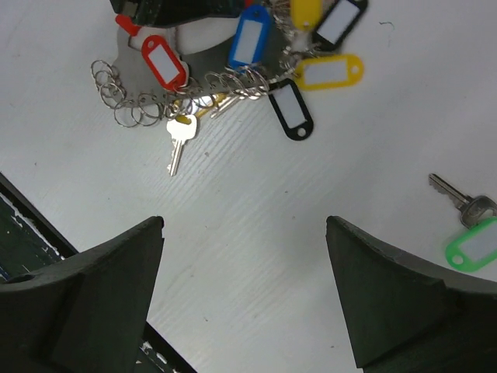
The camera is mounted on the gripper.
Query: In the real world, how long is the black tag at (285, 97) in inches? Just the number.
Result: 1.8
Query: Looking at the yellow tag at (334, 71), how wide is it in inches? Just the number.
Result: 0.9
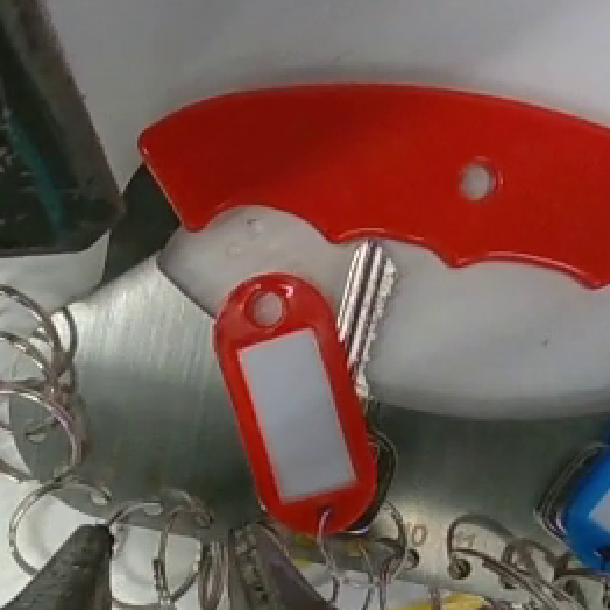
Query: In the real world, how long is the red tag at (303, 429) in inches? Just the number.
Result: 1.9
Query: Looking at the red tag at (303, 429), how wide is it in inches? Just the number.
Result: 0.8
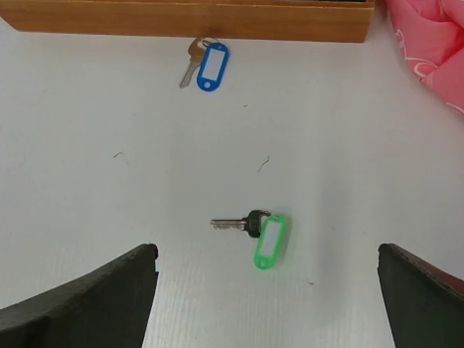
Query: In the real world, how long is the green-tagged key at (275, 226) in inches? Just the number.
Result: 1.9
Query: Looking at the green-tagged key at (275, 226), how wide is it in inches? Just the number.
Result: 0.8
